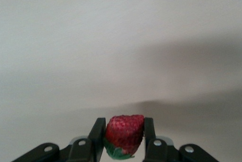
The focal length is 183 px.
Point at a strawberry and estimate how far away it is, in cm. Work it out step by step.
Pixel: (123, 135)
Opposite edges: (121, 159), (125, 115)
Size in the image = √((125 − 121)² + (159 − 115)²) = 44 px
Real size ≈ 3.2 cm
Depth = focal length × real size ÷ size in the image = 183 × 3.2 ÷ 44 = 13.3 cm
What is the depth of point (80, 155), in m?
0.105
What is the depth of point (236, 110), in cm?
18.7
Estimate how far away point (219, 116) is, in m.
0.191
